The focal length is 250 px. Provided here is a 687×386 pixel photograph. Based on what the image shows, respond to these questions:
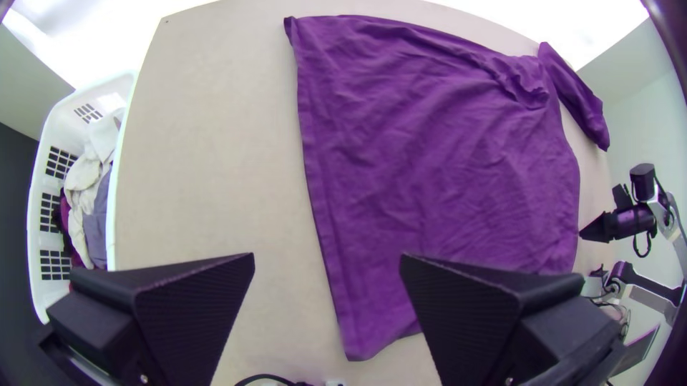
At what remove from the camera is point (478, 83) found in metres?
0.329

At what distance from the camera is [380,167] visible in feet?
0.985

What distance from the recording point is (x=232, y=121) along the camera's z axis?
0.301 m

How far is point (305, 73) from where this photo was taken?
0.306 m

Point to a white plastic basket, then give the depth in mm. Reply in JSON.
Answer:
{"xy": [115, 172], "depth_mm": 280}

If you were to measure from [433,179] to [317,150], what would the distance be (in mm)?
156

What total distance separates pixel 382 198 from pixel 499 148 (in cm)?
22.0

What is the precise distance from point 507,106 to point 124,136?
65.3 cm

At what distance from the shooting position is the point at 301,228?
0.942 ft

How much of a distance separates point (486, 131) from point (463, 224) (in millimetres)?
156

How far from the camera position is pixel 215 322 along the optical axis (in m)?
0.072

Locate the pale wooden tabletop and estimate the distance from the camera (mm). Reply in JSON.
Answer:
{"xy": [215, 143], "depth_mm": 295}

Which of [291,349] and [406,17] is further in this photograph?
[406,17]

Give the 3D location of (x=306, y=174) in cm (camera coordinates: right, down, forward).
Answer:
(-2.3, -2.7, 29.3)

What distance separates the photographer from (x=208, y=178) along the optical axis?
28.8 cm

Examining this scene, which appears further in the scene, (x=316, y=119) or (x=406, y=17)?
(x=406, y=17)

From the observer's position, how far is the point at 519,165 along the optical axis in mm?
311

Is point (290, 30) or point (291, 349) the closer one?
point (291, 349)

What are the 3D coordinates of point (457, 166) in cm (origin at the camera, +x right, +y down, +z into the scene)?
(18.4, -4.4, 30.9)
